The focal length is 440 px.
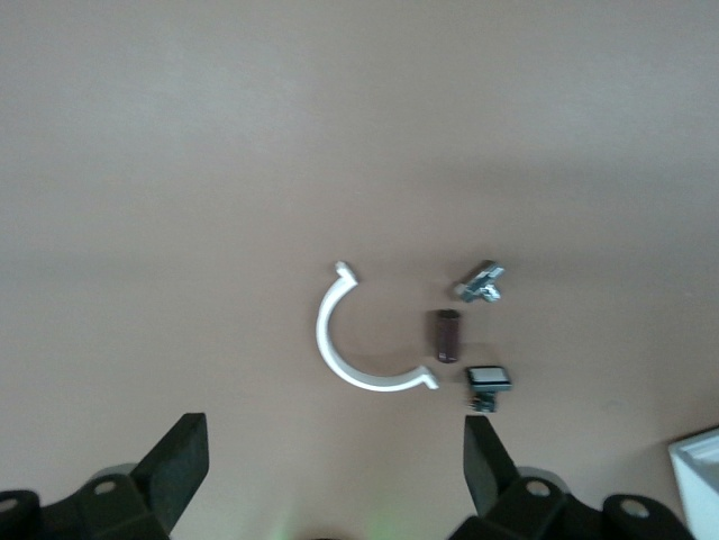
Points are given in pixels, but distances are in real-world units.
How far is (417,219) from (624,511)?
426 millimetres

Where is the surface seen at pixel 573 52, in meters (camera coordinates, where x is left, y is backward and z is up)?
(-0.220, -0.452, 0.233)

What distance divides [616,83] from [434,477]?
1.789 ft

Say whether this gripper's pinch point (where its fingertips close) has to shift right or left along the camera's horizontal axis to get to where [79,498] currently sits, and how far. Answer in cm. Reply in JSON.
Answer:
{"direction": "left", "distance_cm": 5.4}

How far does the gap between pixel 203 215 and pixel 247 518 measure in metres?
0.451

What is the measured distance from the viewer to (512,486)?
0.364ft

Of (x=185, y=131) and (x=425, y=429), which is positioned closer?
(x=185, y=131)

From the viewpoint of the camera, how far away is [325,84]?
1.511 feet

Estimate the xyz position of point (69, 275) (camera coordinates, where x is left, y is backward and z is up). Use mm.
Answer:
(357, -524, 0)

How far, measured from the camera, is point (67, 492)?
625mm

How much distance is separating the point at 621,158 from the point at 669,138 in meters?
0.054

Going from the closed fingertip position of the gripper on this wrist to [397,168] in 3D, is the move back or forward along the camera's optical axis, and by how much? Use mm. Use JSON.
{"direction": "forward", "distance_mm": 323}

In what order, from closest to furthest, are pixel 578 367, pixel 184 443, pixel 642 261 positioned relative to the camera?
pixel 184 443 < pixel 642 261 < pixel 578 367

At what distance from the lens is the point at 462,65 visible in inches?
17.93

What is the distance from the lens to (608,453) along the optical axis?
61.1 centimetres

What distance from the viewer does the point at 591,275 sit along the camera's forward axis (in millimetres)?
528

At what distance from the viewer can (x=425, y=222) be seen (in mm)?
506

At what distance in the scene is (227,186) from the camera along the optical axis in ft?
1.616

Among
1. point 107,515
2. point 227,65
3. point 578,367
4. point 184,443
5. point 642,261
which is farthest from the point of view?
point 578,367

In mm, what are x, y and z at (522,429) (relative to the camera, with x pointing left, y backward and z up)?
(-220, -596, -212)

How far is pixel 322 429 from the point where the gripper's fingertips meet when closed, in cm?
45.7

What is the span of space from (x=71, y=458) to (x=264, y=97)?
560 millimetres

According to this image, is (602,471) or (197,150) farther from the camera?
(602,471)

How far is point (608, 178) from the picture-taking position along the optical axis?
0.492 metres

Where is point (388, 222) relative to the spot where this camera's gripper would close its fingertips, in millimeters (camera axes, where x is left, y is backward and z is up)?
(-39, -342, 123)

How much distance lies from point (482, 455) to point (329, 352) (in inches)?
16.47
